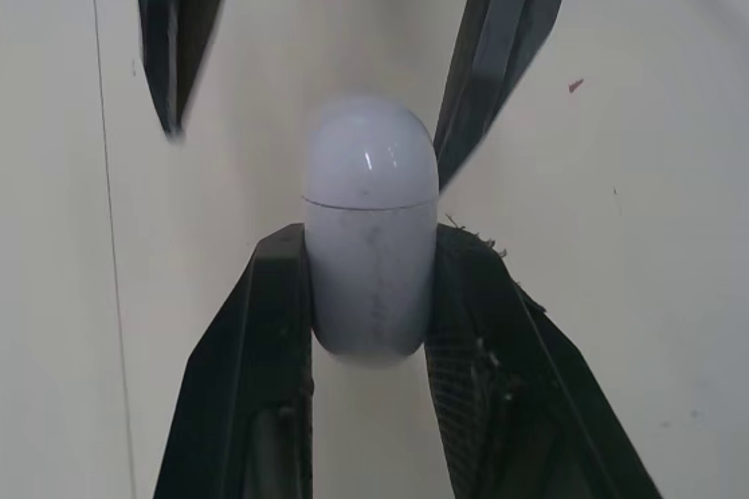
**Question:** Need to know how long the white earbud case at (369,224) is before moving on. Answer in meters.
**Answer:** 0.041 meters

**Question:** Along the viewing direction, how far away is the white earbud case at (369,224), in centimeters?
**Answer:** 7.4 centimeters

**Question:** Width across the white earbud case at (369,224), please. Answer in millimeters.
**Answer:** 20 millimeters

